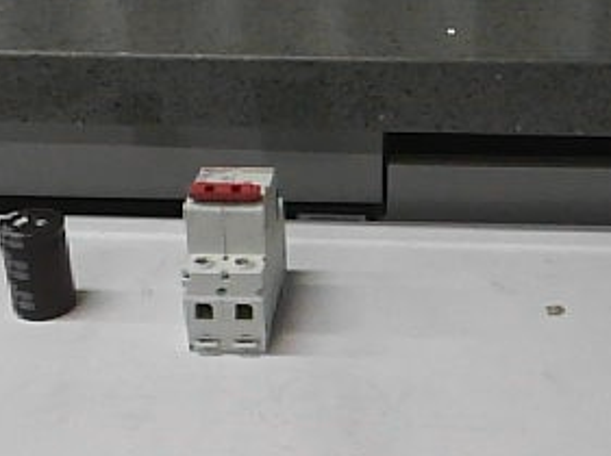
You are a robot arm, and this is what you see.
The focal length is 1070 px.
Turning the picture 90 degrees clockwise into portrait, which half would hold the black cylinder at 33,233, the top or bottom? top
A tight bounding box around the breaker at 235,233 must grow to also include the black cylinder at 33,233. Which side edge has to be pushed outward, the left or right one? left
